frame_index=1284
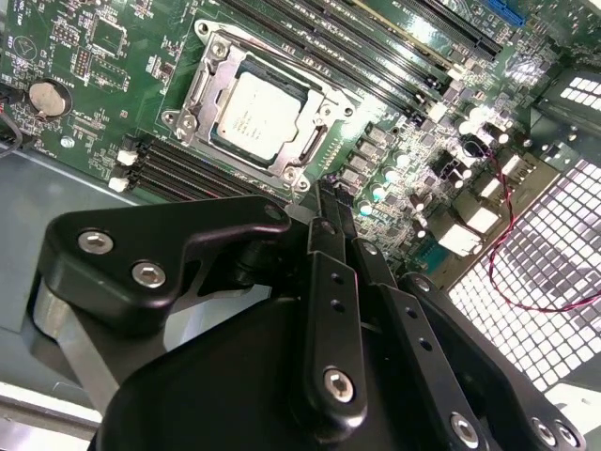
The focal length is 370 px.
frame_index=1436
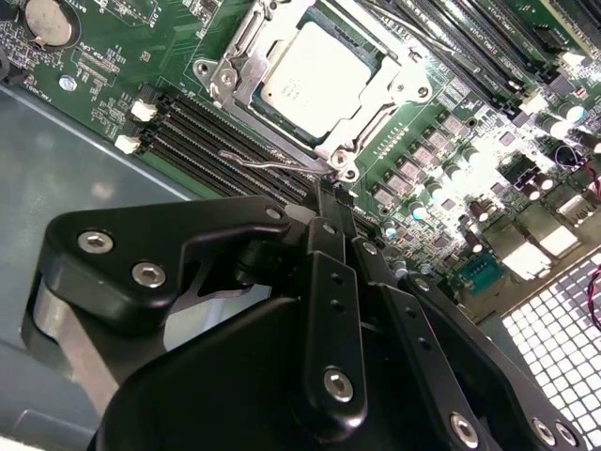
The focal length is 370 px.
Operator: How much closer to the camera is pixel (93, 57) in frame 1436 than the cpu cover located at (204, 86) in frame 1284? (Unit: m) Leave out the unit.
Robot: 0.033
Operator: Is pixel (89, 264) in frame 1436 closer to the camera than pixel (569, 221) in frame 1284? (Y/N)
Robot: Y
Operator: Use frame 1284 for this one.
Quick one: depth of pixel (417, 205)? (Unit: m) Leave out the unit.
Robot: 0.246
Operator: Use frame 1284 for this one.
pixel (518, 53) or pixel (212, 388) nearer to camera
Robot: pixel (212, 388)
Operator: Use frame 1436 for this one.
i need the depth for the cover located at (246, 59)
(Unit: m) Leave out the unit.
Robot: 0.173
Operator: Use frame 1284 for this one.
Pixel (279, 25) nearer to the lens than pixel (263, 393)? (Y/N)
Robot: N
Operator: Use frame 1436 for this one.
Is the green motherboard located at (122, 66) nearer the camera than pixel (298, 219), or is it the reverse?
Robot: pixel (298, 219)
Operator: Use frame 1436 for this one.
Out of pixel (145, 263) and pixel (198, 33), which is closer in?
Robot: pixel (145, 263)
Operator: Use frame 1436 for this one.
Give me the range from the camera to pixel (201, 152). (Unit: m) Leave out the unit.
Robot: 0.201
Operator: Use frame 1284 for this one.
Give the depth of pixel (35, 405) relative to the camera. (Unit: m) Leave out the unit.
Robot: 0.131
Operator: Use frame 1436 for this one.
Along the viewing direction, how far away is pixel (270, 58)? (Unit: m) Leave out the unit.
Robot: 0.172
